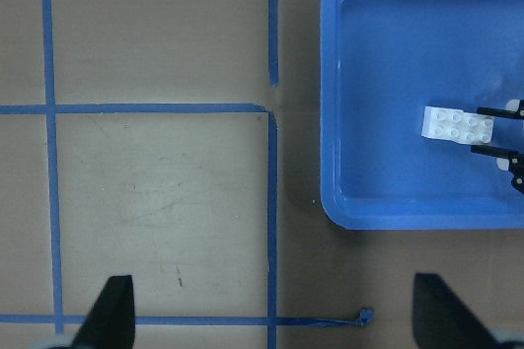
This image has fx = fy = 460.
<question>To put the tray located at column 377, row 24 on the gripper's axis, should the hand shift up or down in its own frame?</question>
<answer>up</answer>
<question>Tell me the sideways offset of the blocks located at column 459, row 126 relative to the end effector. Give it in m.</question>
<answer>right: 0.209 m</answer>
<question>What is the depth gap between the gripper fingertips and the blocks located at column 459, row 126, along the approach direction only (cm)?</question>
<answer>31.2 cm</answer>
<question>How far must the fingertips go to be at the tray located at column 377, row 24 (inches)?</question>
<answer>14.9 in</answer>
